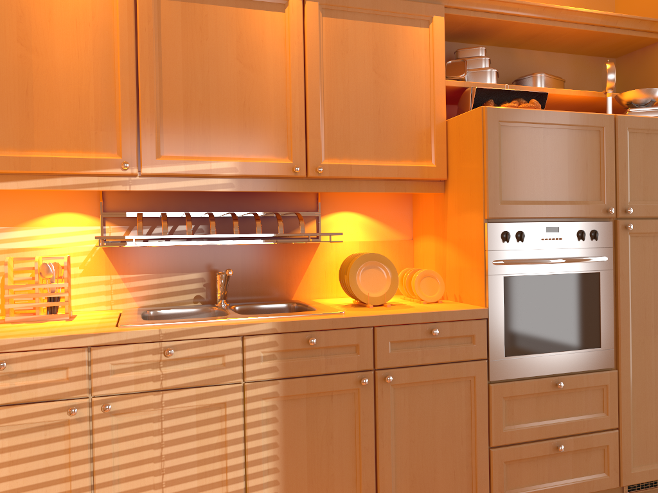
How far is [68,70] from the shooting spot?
190 centimetres

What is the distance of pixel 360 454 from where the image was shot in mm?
1932

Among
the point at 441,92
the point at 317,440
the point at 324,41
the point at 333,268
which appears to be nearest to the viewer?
the point at 317,440

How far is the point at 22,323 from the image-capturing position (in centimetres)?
191

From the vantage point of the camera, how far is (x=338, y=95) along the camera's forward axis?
7.19 feet

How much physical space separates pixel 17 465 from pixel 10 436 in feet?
0.28

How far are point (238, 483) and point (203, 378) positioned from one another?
14.1 inches

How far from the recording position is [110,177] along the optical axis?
1961 millimetres

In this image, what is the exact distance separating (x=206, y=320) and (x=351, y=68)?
3.64 feet

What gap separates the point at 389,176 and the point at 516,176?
478 mm

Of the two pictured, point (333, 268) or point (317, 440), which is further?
point (333, 268)

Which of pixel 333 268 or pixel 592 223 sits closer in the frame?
pixel 592 223

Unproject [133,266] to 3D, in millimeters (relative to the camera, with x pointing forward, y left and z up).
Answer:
(2265, 778, -78)

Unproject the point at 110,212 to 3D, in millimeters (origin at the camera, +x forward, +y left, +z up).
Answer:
(2233, 855, 135)

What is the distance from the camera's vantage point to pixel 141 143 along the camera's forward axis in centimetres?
196

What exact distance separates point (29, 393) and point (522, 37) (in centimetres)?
247

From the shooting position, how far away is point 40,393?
5.33 ft

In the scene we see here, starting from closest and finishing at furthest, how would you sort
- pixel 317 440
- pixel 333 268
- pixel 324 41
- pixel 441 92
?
pixel 317 440
pixel 324 41
pixel 441 92
pixel 333 268

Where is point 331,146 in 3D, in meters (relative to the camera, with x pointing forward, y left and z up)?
(2.18, -0.01, 0.38)

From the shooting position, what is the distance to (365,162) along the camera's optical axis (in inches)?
87.6

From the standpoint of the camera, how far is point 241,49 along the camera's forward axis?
207cm

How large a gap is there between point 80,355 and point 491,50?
227 cm

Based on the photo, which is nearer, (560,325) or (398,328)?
(398,328)
